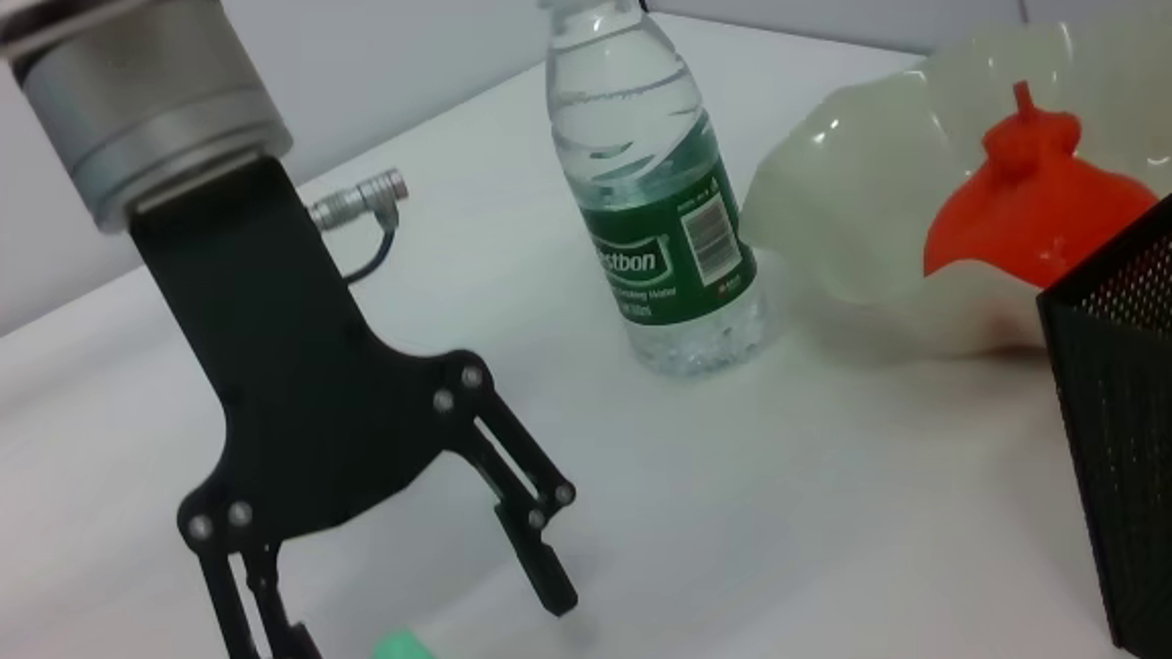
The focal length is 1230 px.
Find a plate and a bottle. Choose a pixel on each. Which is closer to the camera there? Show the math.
Plate: pixel (867, 188), depth: about 53.1 cm
Bottle: pixel (646, 175), depth: about 45.2 cm
Compare the depths: 45.2 < 53.1
Closer: bottle
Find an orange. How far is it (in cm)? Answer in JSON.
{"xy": [1032, 196], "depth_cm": 41.2}
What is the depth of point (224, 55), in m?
0.288
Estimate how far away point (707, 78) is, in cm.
79.2
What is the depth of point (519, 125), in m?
0.841
